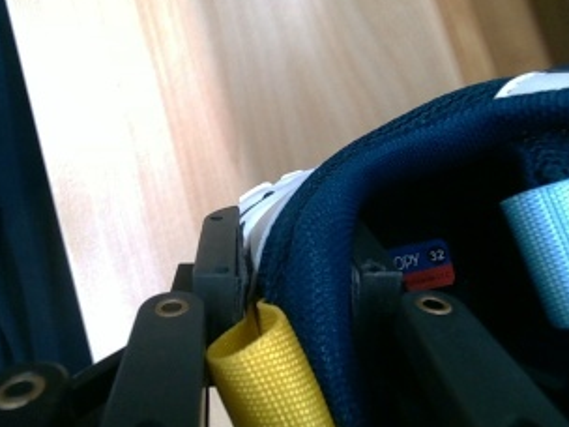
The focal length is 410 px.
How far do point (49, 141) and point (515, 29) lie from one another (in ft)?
1.19

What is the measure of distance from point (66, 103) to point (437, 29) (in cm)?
28.2

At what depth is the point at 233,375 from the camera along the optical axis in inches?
2.53

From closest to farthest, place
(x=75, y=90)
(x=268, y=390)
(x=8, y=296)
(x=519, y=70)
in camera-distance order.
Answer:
(x=268, y=390) < (x=75, y=90) < (x=8, y=296) < (x=519, y=70)

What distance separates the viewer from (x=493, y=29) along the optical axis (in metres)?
0.34

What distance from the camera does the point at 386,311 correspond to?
7.8 cm

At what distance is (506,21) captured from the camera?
34.1cm

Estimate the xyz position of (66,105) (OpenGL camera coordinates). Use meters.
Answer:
(-0.145, 0.072, -0.257)

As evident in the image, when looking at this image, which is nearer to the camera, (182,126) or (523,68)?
(182,126)

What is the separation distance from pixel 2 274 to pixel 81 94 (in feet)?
0.48

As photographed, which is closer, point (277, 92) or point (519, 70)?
point (277, 92)

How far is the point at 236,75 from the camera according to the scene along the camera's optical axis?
286 mm

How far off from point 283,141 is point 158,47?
10.9 cm

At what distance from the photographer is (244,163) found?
0.28m

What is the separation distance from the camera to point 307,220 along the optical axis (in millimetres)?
84

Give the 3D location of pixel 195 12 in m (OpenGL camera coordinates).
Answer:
(-0.064, 0.144, -0.284)

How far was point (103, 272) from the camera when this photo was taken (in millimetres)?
251

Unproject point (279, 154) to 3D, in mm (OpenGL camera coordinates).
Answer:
(-4, 41, -287)

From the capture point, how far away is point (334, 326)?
74 millimetres

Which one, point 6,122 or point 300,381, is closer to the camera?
point 300,381

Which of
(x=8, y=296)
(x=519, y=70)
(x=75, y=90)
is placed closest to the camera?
(x=75, y=90)

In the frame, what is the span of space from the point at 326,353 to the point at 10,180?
0.30 meters
